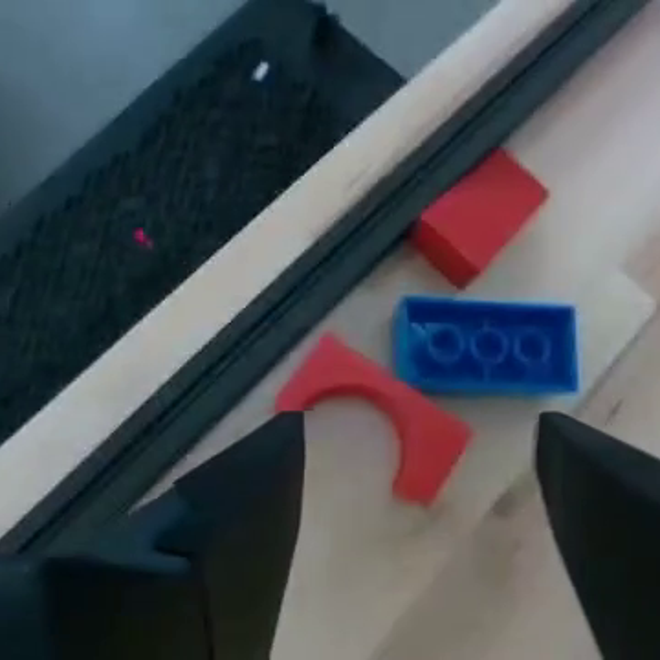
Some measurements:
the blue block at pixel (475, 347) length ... 6.7 cm
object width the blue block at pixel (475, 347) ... 3.3 cm
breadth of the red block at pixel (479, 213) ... 2.8 cm
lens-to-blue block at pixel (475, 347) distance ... 21.5 cm
